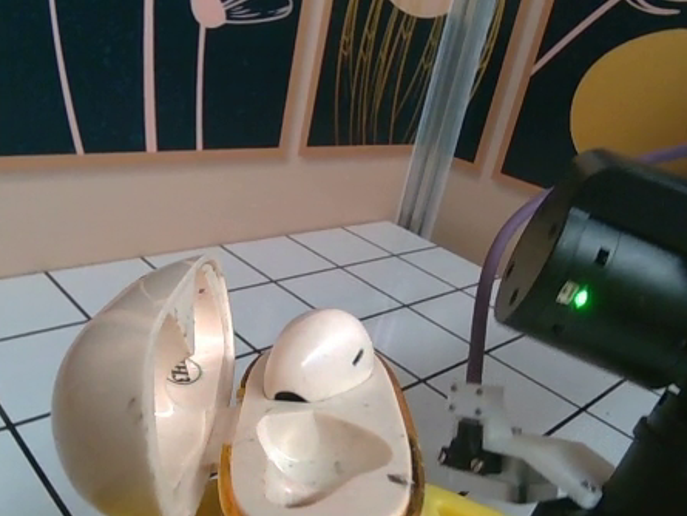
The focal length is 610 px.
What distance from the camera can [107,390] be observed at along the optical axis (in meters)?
0.06

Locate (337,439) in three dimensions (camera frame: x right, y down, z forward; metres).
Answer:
(-0.001, 0.022, 0.072)

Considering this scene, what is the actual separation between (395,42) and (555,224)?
62.4 centimetres

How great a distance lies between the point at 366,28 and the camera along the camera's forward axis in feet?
2.40

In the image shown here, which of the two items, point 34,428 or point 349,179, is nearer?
point 34,428

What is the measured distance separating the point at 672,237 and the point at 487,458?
0.421 feet

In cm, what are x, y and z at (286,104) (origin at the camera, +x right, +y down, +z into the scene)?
(-6.4, -17.0, 68.9)

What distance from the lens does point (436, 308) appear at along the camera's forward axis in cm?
65.9

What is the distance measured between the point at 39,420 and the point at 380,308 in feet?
1.15

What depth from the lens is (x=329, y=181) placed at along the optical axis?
79.1 cm

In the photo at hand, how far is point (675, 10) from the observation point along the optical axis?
686mm

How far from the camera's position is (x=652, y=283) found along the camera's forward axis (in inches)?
7.68

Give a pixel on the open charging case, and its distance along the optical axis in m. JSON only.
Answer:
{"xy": [315, 448], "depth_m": 0.071}

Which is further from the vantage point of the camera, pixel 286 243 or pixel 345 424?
pixel 286 243

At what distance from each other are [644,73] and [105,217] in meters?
0.60

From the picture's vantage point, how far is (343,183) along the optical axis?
81.0 centimetres

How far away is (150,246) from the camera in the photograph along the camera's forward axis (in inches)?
24.80

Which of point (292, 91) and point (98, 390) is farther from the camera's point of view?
point (292, 91)
